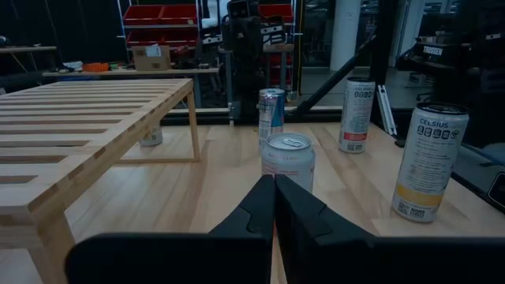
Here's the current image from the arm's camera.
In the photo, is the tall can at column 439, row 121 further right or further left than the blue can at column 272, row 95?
Right.

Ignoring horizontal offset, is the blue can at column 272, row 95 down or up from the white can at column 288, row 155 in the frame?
Up.

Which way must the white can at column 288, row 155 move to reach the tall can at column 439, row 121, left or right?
Right.

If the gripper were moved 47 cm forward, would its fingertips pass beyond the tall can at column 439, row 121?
Yes.

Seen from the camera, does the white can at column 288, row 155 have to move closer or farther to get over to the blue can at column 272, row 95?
Farther.

